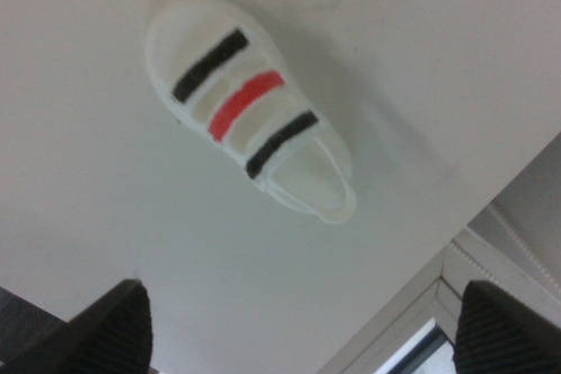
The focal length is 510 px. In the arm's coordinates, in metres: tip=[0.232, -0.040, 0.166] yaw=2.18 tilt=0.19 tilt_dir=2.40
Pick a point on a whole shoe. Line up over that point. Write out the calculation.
Whole shoe: pixel (246, 120)
Where the gripper would land: (246, 172)
Offset right in the picture ≈ 0.000 m
Offset up in the picture ≈ 0.023 m
Picture right, in the arm's axes = (cos(yaw), sin(yaw)) = (cos(2.18), sin(2.18)) = (-0.572, 0.820)
Picture up, in the arm's axes = (-sin(yaw), cos(yaw)) = (-0.820, -0.572)
Move = offset right × picture right + offset up × picture up = 0.000 × (-0.572, 0.820) + 0.023 × (-0.820, -0.572) = (-0.019, -0.013) m
New position = tip + move = (0.232, -0.040) + (-0.019, -0.013) = (0.213, -0.053) m
Length of the move = √((-0.019)² + (-0.013)²) = 0.023 m
Lined up to begin with (within 0.02 m)? 0.023 ≥ 0.02, so no
